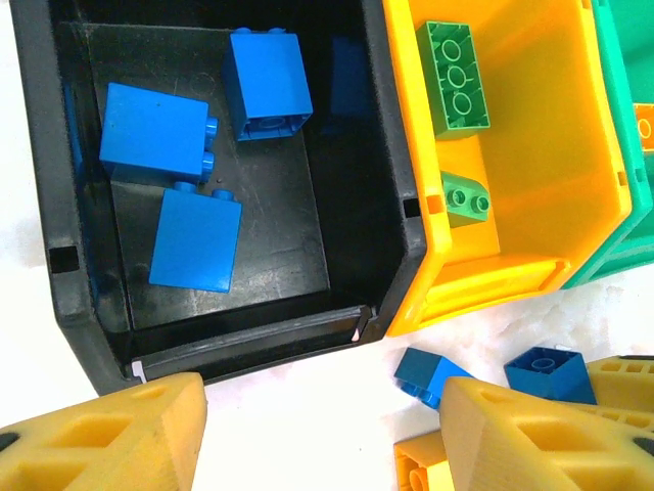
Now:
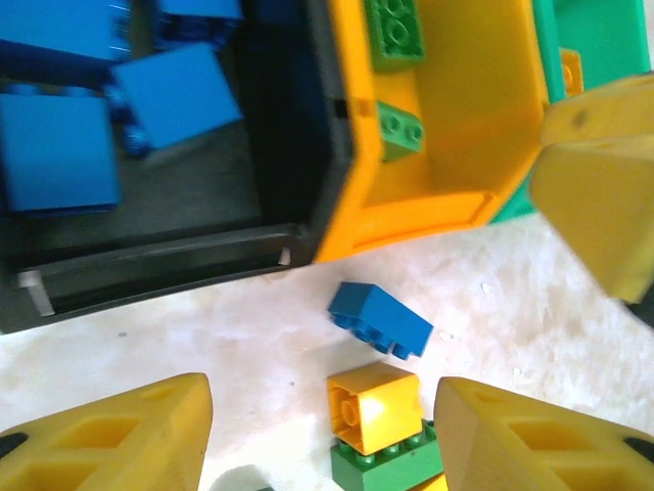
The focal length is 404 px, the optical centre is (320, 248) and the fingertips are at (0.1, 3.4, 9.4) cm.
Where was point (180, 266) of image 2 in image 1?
[261, 350]
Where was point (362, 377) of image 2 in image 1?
[429, 446]
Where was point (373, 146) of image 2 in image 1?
[444, 238]
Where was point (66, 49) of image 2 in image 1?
[167, 167]
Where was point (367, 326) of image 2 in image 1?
[434, 397]
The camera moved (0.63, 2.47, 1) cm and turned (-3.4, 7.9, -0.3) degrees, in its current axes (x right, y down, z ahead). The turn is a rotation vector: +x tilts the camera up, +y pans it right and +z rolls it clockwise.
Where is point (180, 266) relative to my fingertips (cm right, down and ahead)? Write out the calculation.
Match in image 1: (261, 350)
Lens distortion: small
With the camera's turn undone = (261, 350) rotated by (3.4, -7.9, 0.3) degrees = (203, 327)
Parallax in y = 327 - 266 = 61 px
Pixels from centre = 327 - 248 = 79 px
Depth = (focal length * move down - pixels from centre * move ahead) / parallax = (404 * 2.47 - 79 * 1) / 61 = (997.88 - 79) / 61 = 918.88 / 61 = 15.1 cm
Right of the camera = (x - centre x) * depth / focal length = (180 - 320) * 15.1 / 404 = -5.2 cm
Down from the camera = (y - centre y) * depth / focal length = (266 - 248) * 15.1 / 404 = 0.7 cm
From the fingertips = (right, down, depth) - fingertips = (-5.2, 0.7, 15.1) - (0.1, 3.4, 9.4) = (-5.3, -2.7, 5.7) cm
Between the fingers? no
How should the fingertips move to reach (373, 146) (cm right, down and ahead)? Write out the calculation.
Match in image 1: (444, 238)
Lens distortion: small
With the camera's turn undone = (444, 238) rotated by (3.4, -7.9, 0.3) degrees = (386, 215)
Parallax in y = 215 - 146 = 69 px
Pixels from centre = 215 - 248 = -33 px
Depth = (focal length * move down - pixels from centre * move ahead) / parallax = (404 * 2.47 - (-33) * 1) / 69 = (997.88 - (-33)) / 69 = 1030.88 / 69 = 14.9 cm
Right of the camera = (x - centre x) * depth / focal length = (373 - 320) * 14.9 / 404 = 2.0 cm
Down from the camera = (y - centre y) * depth / focal length = (146 - 248) * 14.9 / 404 = -3.8 cm
From the fingertips = (right, down, depth) - fingertips = (2.0, -3.8, 14.9) - (0.1, 3.4, 9.4) = (1.9, -7.2, 5.5) cm
Between the fingers? no
